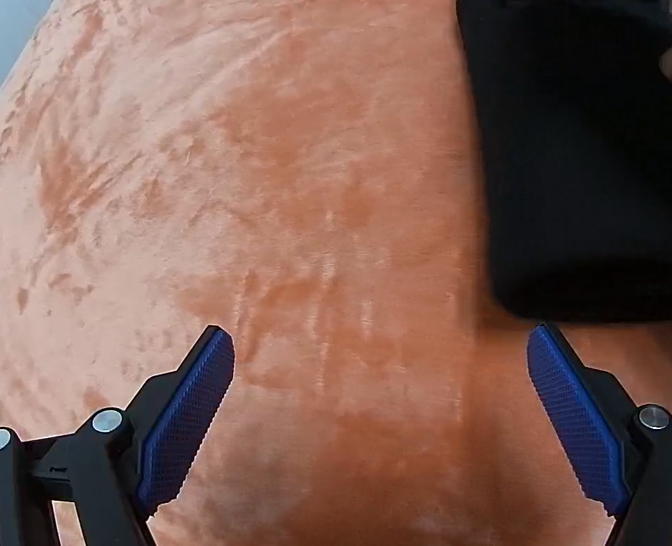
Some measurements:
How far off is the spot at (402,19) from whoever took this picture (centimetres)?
approx. 23.9 centimetres
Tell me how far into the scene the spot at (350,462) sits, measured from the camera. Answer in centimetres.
approx. 17.3 centimetres
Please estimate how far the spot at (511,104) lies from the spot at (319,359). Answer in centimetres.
approx. 14.3 centimetres
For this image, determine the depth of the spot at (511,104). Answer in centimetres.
approx. 17.1 centimetres
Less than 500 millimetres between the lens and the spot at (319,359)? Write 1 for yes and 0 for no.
1
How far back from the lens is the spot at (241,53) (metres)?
approx. 0.261 metres
